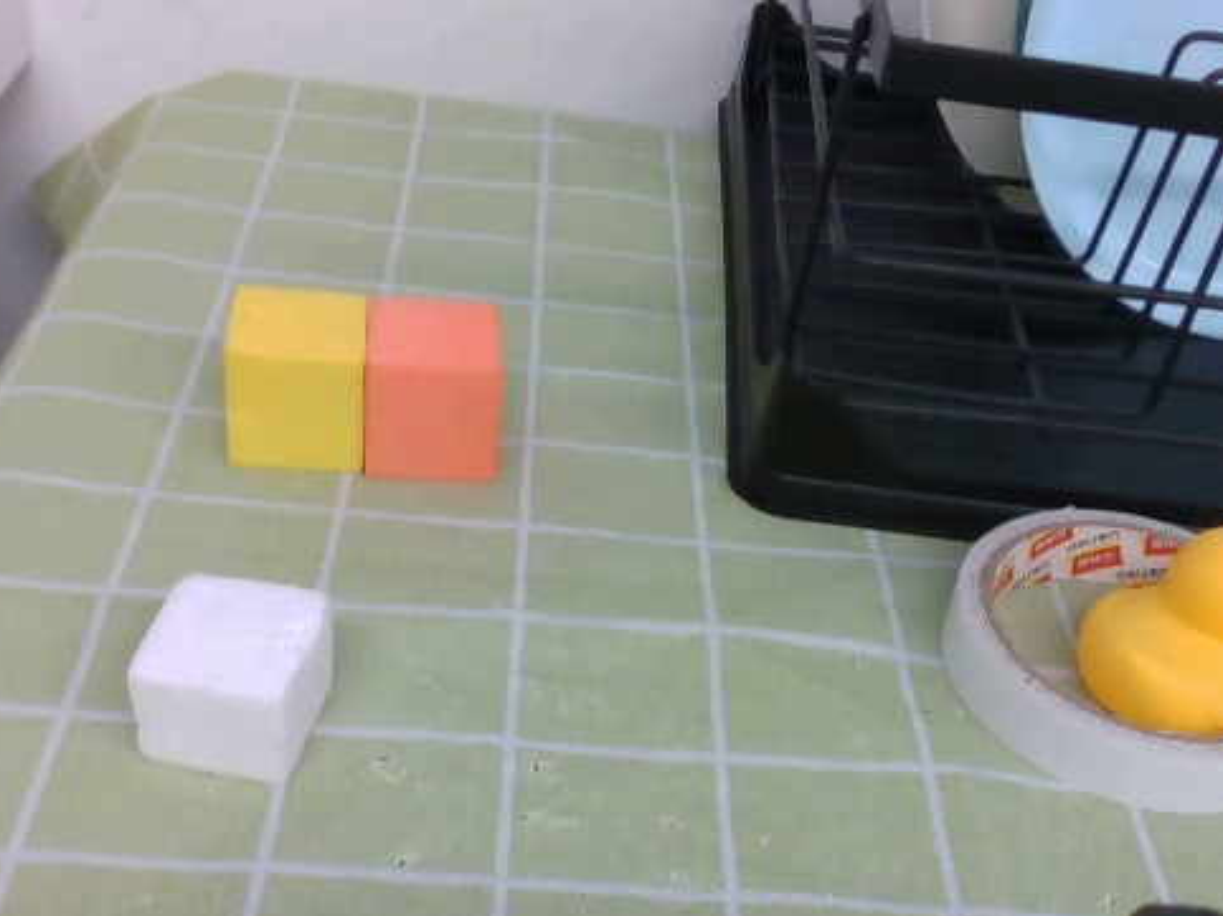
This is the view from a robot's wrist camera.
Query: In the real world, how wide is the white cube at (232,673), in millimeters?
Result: 43 millimetres
